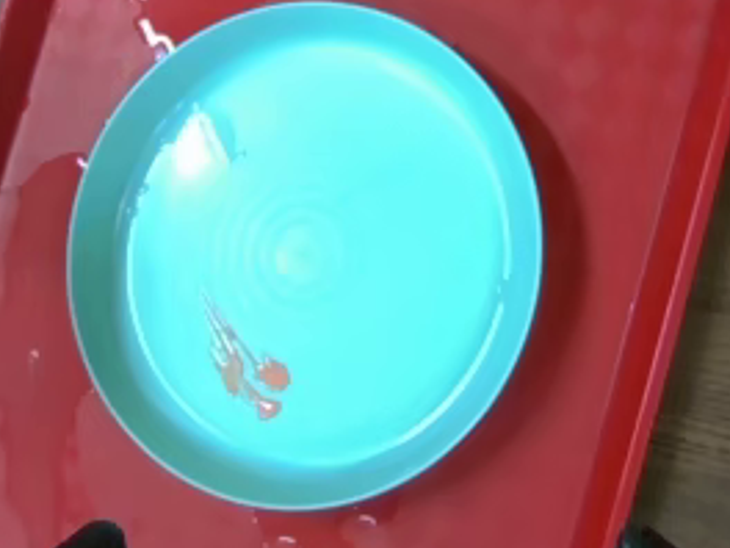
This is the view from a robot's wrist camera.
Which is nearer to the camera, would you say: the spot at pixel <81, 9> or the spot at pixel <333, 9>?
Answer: the spot at pixel <333, 9>
